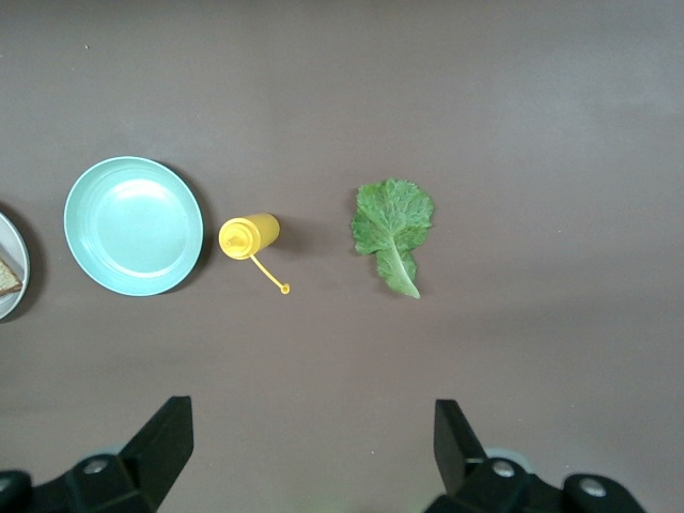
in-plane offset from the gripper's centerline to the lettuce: 8.4 cm right, 5.5 cm up
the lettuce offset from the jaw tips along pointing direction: 42.9 cm
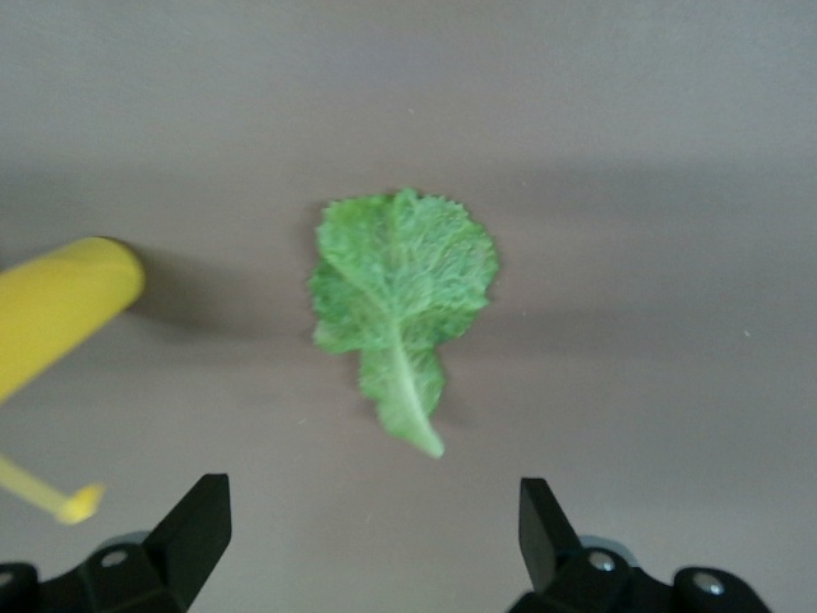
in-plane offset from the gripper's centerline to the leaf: 0.7 cm right, 5.2 cm up
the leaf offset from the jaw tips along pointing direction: 14.5 cm
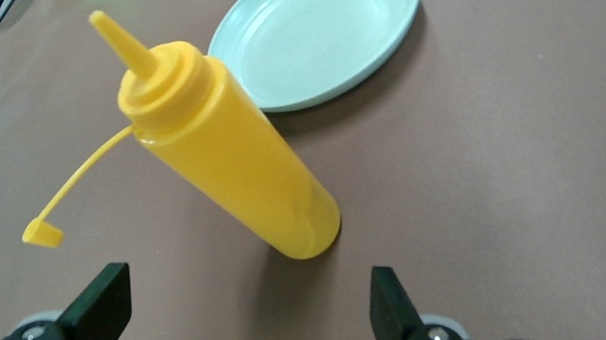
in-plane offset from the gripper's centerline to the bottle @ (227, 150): 1.1 cm left, 4.9 cm up
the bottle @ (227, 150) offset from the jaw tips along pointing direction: 0.7 cm
